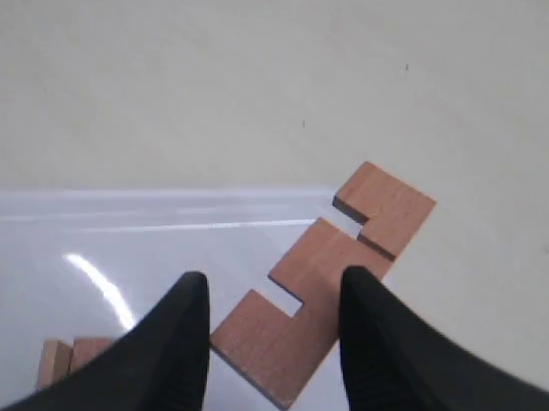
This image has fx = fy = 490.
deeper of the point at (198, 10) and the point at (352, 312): point at (198, 10)
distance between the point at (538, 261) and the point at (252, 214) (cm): 16
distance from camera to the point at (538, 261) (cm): 28
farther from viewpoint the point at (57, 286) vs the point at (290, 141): point at (290, 141)
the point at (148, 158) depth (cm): 26
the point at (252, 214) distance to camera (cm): 25
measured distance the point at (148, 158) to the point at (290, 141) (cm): 8
